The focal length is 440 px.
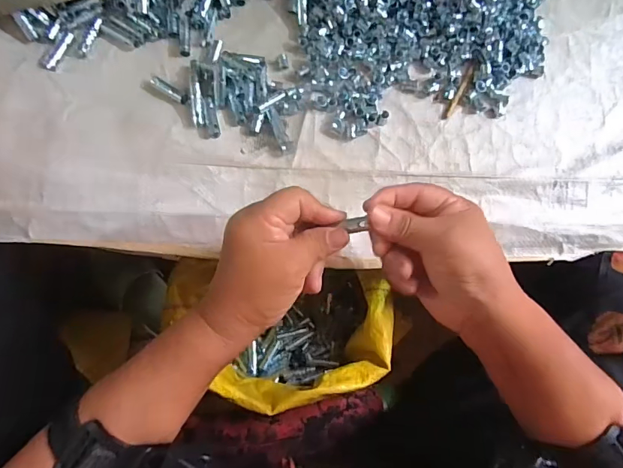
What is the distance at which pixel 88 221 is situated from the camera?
0.39 meters

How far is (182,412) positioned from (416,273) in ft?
0.61

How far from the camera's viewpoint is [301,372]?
1.836 ft

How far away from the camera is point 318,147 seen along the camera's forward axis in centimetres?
41.3

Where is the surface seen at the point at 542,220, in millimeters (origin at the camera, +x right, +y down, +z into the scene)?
(221, -13, 404)

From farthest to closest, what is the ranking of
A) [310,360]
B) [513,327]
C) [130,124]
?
[310,360] → [130,124] → [513,327]

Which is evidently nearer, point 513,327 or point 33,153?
point 513,327

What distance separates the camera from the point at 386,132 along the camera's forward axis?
1.374 feet

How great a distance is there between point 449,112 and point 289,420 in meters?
0.37

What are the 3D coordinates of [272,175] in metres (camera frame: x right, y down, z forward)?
(-0.035, -0.055, 0.405)

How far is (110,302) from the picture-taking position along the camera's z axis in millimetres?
780

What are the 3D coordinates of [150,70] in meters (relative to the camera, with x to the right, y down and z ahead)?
(-0.153, -0.156, 0.421)

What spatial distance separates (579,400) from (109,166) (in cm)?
40.6

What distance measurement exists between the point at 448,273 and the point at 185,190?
0.24 meters

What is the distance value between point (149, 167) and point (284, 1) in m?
0.22

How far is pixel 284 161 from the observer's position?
1.335ft

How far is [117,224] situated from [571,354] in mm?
367

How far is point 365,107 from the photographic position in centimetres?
41.5

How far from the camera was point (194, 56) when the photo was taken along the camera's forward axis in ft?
1.39

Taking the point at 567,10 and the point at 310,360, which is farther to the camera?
the point at 310,360

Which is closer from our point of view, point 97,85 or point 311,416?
point 97,85

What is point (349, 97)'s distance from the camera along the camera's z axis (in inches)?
16.41

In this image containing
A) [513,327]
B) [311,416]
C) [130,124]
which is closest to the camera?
[513,327]
